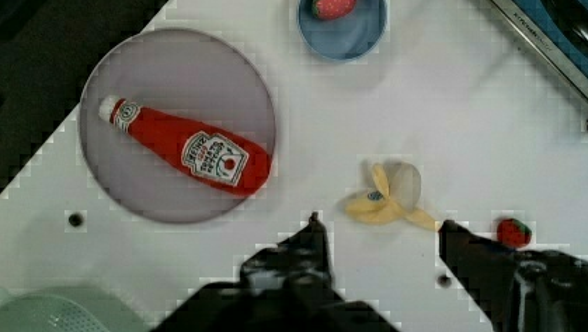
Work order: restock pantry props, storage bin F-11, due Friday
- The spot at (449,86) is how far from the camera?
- Approximately 22.4 inches.
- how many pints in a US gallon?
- 8 pints
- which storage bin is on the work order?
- The storage bin is F-11.
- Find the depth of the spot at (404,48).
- Approximately 22.5 inches.
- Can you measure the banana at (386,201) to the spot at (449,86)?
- Approximately 6.9 inches.
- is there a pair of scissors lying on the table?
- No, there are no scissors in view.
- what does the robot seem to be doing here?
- It looks like it's sorting or picking up toy food items on a table.
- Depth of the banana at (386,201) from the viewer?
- Approximately 22.3 inches.
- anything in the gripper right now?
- No, nothing visible
